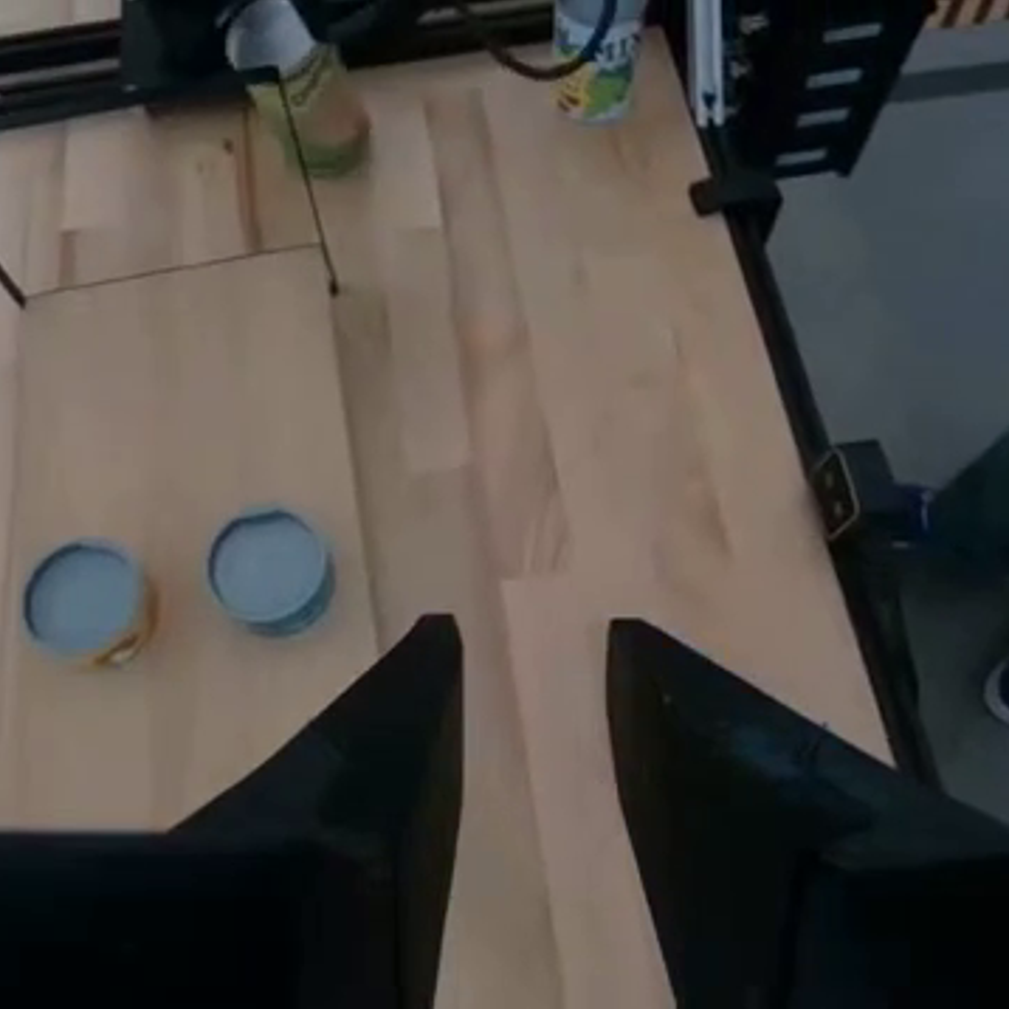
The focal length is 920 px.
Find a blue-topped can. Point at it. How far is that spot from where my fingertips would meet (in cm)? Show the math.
Where the fingertips would meet: pixel (550, 669), depth ~ 11.0 cm
Blue-topped can: pixel (269, 553), depth ~ 48.9 cm
Ahead = object depth - fingertip depth = 48.9 - 11.0 = 37.9 cm
Right of the fingertips ~ -11.5 cm
Down from the fingertips ~ 0.4 cm
Straight-line distance = sqrt(ahead**2 + right**2 + down**2) = sqrt(37.9**2 + (-11.5)**2 + 0.4**2) = 39.6 cm
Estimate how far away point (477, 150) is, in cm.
68.8
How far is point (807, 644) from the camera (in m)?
0.528
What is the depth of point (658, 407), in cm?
59.4
